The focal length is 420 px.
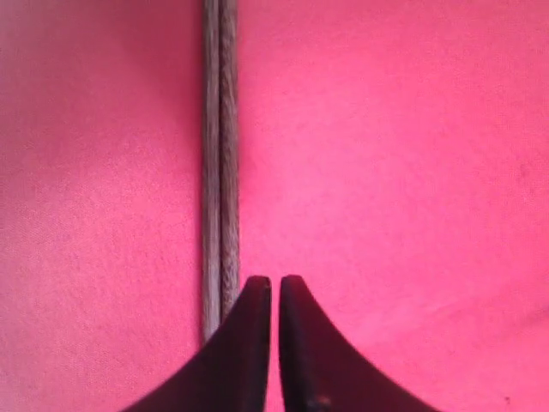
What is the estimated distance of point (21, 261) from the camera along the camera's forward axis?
0.155 meters

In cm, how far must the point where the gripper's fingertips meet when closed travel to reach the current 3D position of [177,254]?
5.1

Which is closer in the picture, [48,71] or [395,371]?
[48,71]

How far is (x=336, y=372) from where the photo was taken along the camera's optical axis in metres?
0.072

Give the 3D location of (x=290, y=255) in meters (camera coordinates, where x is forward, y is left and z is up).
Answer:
(0.163, -0.007, -0.025)

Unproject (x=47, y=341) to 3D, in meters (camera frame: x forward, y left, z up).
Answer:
(0.160, 0.084, -0.056)

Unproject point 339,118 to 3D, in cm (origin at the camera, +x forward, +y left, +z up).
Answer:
(15.8, -2.5, 2.7)

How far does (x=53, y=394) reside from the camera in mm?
162

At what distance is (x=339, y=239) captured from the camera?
16.4 cm

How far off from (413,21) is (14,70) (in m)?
0.141

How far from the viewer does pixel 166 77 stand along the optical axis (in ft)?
0.487

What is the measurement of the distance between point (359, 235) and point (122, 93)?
4.00 inches

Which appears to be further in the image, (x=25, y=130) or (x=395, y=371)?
(x=395, y=371)

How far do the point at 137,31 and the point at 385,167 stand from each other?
10.1 cm

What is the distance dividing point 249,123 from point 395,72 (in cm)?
5.7

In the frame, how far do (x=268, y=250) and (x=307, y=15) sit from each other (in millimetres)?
87

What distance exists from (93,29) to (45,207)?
0.211ft

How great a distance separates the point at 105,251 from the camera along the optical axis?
15.6cm

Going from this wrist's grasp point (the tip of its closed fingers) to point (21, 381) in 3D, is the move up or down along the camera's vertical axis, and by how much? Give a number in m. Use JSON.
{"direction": "down", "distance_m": 0.040}

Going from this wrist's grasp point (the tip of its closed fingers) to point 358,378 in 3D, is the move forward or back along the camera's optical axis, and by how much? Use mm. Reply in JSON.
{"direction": "back", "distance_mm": 49}

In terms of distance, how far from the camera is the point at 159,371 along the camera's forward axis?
0.164 meters

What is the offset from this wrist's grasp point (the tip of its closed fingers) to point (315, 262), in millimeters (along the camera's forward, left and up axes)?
(44, -17, 4)

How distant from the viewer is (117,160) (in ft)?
0.497

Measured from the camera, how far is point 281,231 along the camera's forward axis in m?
0.162
